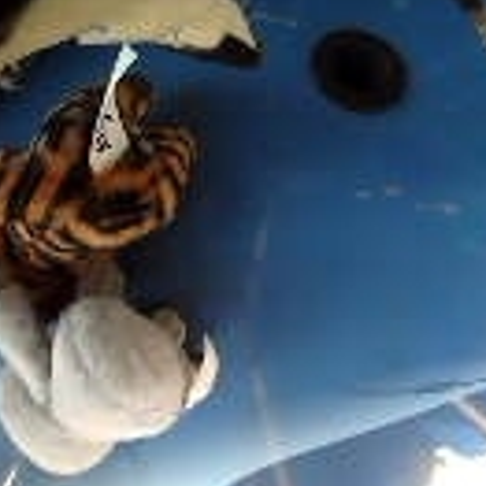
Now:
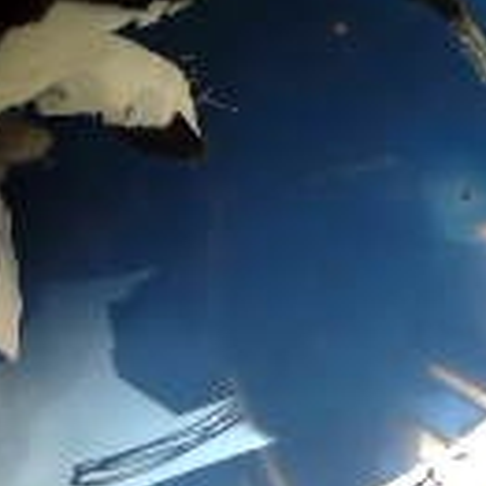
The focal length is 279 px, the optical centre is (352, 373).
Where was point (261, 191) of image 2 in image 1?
[237, 412]
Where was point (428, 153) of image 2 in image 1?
[338, 372]
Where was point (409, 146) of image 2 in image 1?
[323, 372]
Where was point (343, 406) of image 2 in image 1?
out of view
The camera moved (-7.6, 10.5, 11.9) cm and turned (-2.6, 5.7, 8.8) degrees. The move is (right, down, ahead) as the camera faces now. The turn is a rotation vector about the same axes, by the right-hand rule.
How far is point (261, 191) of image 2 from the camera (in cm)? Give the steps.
Match in image 1: (237, 412)
Lens distortion: too large to triangulate
Estimated depth ≈ 8.9 cm
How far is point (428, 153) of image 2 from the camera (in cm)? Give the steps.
Match in image 1: (338, 372)
Lens distortion: too large to triangulate
Estimated depth ≈ 11.7 cm
